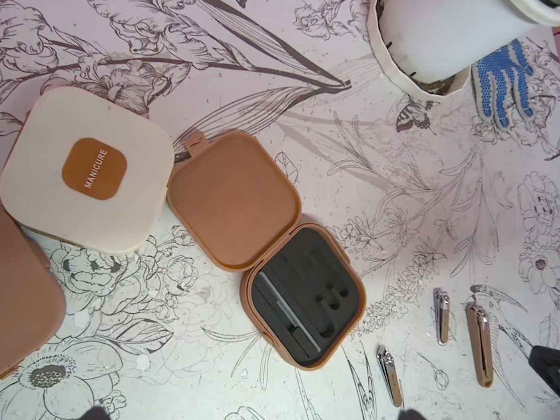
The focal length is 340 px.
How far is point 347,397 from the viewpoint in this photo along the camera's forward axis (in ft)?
1.073

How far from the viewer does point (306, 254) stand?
0.327 meters

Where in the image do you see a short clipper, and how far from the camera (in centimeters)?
[440, 318], 39.4 centimeters

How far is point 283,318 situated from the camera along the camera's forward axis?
30.4 cm

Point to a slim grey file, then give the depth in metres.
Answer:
(295, 317), 0.306 metres

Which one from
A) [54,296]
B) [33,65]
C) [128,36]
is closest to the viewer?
[54,296]

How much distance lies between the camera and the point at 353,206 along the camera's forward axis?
379 mm

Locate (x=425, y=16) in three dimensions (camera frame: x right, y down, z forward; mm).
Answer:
(154, -193, 392)

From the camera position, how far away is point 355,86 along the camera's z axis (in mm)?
417

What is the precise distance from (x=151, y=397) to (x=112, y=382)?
32 millimetres

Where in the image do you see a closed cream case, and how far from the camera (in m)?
[87,171], 0.251 m

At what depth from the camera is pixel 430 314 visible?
1.293 ft

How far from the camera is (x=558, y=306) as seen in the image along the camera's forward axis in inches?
19.49

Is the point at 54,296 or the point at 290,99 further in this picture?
the point at 290,99

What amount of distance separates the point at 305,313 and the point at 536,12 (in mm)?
327

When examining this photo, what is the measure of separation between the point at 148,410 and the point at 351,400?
19.4 cm

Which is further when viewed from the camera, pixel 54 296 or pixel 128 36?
pixel 128 36

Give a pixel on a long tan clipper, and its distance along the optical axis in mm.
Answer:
[479, 345], 404 mm

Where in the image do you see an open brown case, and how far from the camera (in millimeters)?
(260, 238), 319 millimeters

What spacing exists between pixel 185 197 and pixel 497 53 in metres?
0.513

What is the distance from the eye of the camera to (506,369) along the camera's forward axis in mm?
427

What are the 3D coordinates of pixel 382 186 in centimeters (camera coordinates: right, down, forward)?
(11.7, -2.4, 40.3)
